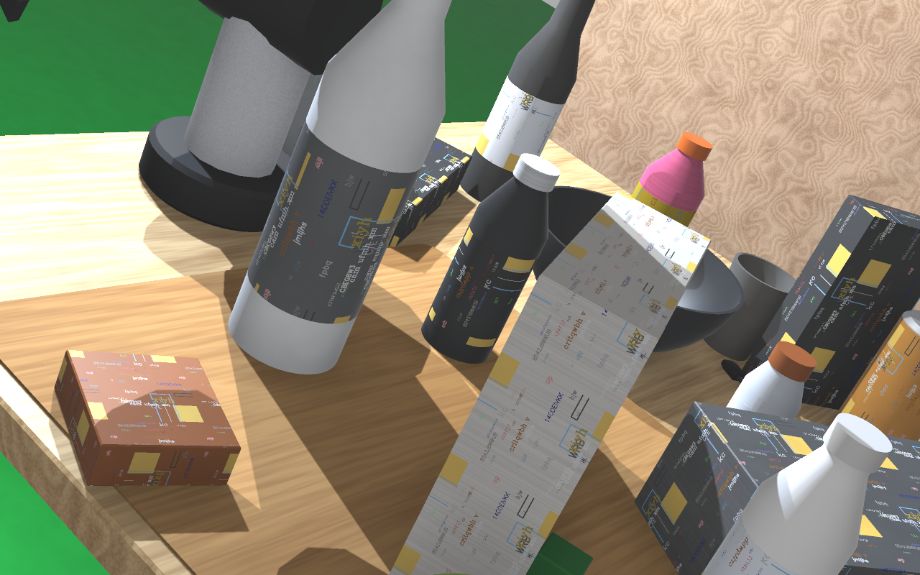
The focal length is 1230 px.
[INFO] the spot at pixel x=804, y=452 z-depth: 0.778 metres
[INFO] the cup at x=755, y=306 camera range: 1.062 metres
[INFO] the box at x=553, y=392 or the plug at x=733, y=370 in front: the box
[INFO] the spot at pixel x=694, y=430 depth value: 0.772 metres
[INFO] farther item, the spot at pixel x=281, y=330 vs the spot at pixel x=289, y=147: the spot at pixel x=289, y=147
